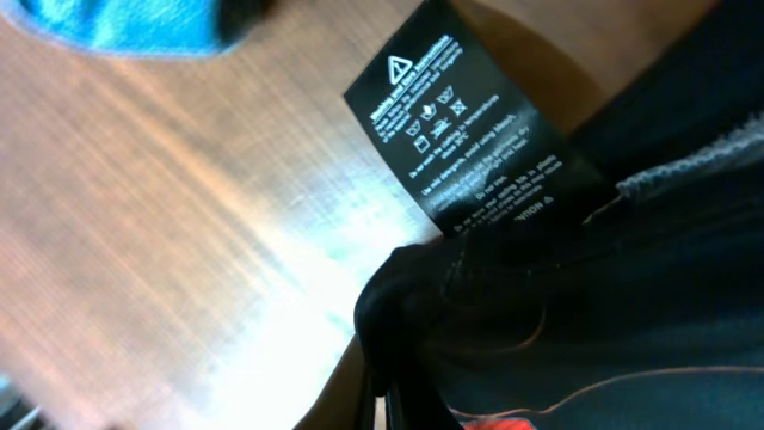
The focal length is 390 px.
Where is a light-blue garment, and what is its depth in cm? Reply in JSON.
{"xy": [125, 28], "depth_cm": 7.4}
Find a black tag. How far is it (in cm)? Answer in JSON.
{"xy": [486, 166], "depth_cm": 8.1}
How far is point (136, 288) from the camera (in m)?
0.151
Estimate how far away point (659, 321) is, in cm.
8.1
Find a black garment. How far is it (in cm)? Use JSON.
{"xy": [523, 315], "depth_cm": 9.0}
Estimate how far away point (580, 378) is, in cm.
9.2
